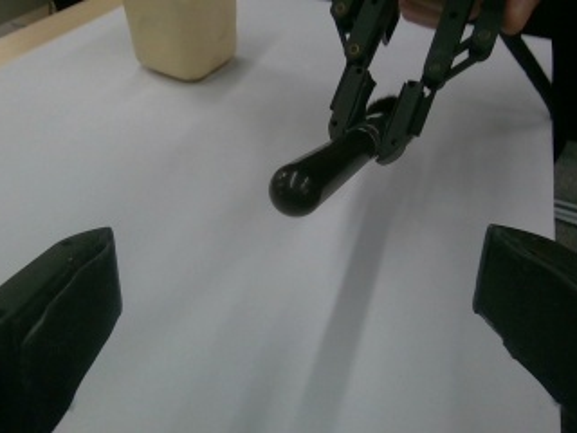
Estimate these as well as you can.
straight-line distance the point at (240, 197) to the point at (157, 226) (mm): 58
the point at (157, 226) depth (mm): 242
the point at (240, 197) depth (from camera) (mm): 265
more distant: the point at (179, 119) or the point at (125, 168): point at (179, 119)
Euclidean the point at (220, 152)–the point at (561, 282) (mm): 252
the point at (220, 152) z-depth (mm): 297
the point at (105, 58) to the point at (125, 168) straight line (mm): 180
